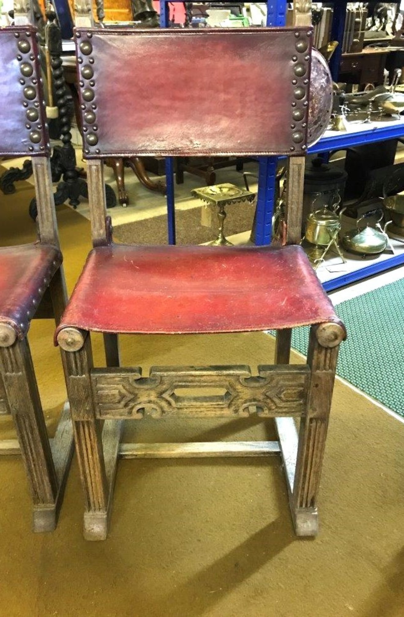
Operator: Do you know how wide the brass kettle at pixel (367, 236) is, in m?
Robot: 0.22 metres
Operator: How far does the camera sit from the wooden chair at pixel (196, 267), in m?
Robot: 1.98 metres
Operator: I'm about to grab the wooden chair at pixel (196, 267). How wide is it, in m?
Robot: 0.53 metres
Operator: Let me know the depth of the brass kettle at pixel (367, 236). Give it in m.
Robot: 3.13 metres
